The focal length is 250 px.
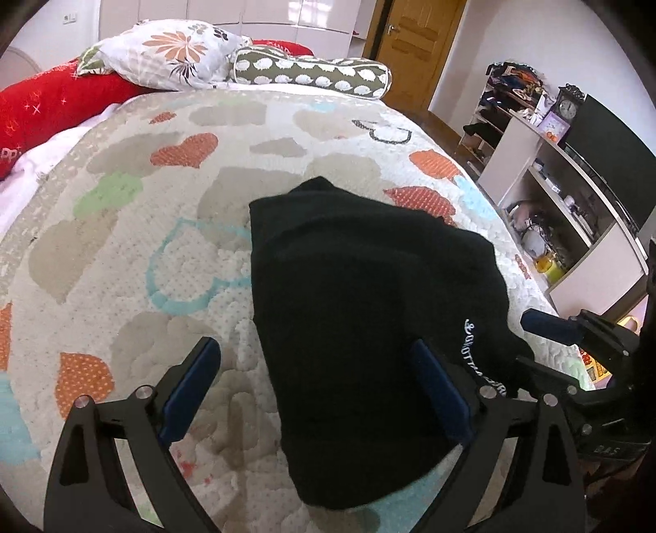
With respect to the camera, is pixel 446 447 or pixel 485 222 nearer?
pixel 446 447

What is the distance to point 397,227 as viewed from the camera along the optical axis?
153 mm

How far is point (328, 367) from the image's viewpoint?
104 millimetres

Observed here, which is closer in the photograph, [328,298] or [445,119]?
[328,298]

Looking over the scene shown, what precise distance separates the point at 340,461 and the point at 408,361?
2.25 inches

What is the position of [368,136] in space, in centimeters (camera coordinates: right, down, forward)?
(8.4, -20.6, 35.2)

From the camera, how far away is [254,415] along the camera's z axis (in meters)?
0.12

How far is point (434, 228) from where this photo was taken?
6.27 inches

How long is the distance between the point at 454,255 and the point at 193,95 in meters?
0.55

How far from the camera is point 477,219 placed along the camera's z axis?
0.28 metres

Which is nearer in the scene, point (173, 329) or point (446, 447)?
point (446, 447)

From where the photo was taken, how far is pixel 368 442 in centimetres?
9.2

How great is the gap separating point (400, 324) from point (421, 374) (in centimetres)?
3.1

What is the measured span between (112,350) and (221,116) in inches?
13.84

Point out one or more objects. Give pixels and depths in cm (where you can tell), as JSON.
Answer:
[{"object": "white quilt", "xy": [122, 254], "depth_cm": 16.3}, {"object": "wooden door", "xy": [414, 44]}]

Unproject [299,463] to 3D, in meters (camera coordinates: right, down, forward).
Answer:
(-0.007, 0.090, 0.090)

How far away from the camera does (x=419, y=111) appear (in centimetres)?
244.5

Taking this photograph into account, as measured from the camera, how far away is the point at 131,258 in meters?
0.16
